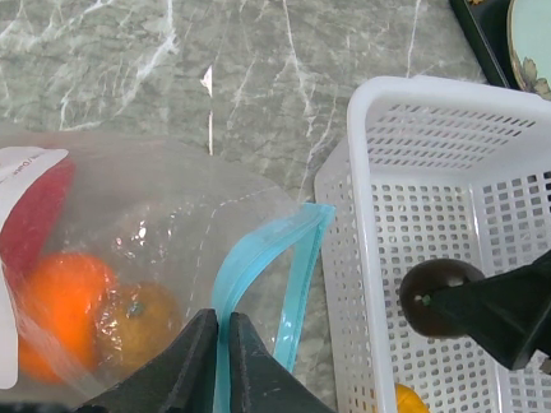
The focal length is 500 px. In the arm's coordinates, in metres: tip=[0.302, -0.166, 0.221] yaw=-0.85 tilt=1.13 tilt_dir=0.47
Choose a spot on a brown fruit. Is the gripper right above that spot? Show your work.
Brown fruit: pixel (140, 318)
Spot straight below the gripper: (121, 335)
Offset right in the image ≈ 0.009 m
Offset up in the image ≈ 0.009 m
Image right, in the arm's axes = (cos(yaw), sin(yaw)) = (cos(-0.85), sin(-0.85)) = (0.660, -0.751)
Image up, in the arm's axes = (-sin(yaw), cos(yaw)) = (0.751, 0.660)
Move = offset right × image right + offset up × image up = 0.009 × (0.660, -0.751) + 0.009 × (0.751, 0.660) = (0.013, -0.001) m
New position = tip + move = (0.302, -0.166) + (0.013, -0.001) = (0.315, -0.167) m
Length of the move = √(0.013² + (-0.001)²) = 0.013 m
Lined up (within 0.02 m)? 0.013 < 0.02, so yes
